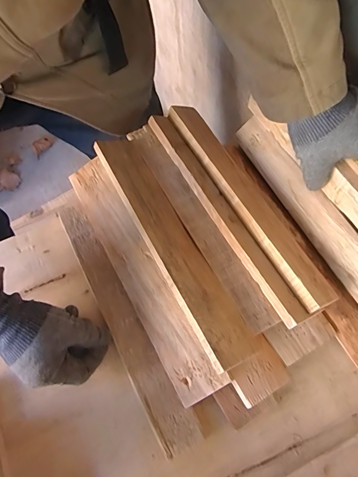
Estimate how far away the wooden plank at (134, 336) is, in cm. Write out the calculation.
Endpoints: (67, 207), (187, 448)
Real size ≈ 34.6 cm
Apparent size = √((187 − 67)² + (448 − 207)²) = 269 px
Focal length ≈ 360 px
Depth = focal length × real size ÷ apparent size = 360 × 34.6 ÷ 269 = 46.3 cm
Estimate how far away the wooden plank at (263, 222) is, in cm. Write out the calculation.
Endpoints: (173, 106), (325, 306)
Real size ≈ 33.9 cm
Apparent size = √((325 − 173)² + (306 − 106)²) = 251 px
Depth = focal length × real size ÷ apparent size = 360 × 33.9 ÷ 251 = 48.6 cm
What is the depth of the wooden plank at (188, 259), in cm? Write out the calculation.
Endpoints: (108, 141), (247, 358)
Real size ≈ 33.4 cm
Apparent size = √((247 − 108)² + (358 − 141)²) = 258 px
Depth = focal length × real size ÷ apparent size = 360 × 33.4 ÷ 258 = 46.6 cm
